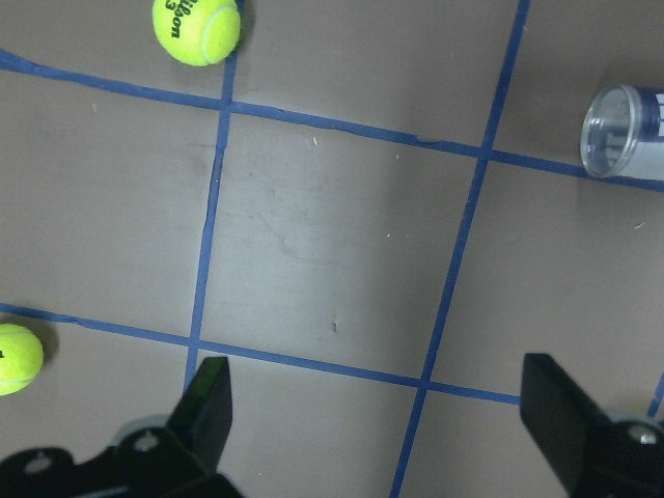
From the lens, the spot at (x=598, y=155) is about 41.6 centimeters away.
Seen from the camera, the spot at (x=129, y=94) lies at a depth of 43.5 centimeters.
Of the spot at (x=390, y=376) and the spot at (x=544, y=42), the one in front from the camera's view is the spot at (x=544, y=42).
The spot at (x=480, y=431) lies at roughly 51.2 centimeters from the camera.
